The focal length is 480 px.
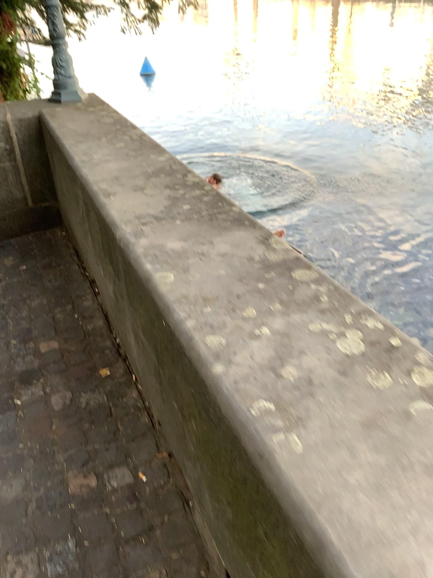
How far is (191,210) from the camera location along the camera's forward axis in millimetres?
1639

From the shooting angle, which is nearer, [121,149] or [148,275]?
[148,275]

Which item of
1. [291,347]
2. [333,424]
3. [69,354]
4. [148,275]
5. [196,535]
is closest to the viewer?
[333,424]

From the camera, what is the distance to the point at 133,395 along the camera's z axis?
1.92 metres

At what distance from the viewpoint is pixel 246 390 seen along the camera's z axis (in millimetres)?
918

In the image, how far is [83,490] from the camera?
158 cm

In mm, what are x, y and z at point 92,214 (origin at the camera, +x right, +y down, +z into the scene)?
(-503, -293, 1946)

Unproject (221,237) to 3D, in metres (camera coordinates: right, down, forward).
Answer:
(0.01, -0.15, 1.45)

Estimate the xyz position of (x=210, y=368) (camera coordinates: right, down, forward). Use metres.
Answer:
(-0.02, 0.16, 0.98)

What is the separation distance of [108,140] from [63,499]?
1646 mm

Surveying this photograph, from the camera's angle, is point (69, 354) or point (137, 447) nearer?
point (137, 447)

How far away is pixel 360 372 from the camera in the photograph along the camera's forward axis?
946 mm

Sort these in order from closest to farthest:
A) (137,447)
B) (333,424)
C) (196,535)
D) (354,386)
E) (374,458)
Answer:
(374,458), (333,424), (354,386), (196,535), (137,447)

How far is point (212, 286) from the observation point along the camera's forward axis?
48.3 inches

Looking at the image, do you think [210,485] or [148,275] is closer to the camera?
[210,485]

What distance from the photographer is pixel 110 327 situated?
2332mm

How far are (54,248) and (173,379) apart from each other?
2211 mm

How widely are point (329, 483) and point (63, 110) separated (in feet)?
9.43

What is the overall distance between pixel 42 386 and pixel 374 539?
1.65 meters

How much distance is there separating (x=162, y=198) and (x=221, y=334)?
32.0 inches

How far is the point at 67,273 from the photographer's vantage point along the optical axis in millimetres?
2854

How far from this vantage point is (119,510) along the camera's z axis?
150 centimetres

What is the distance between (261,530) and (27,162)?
2.91 metres
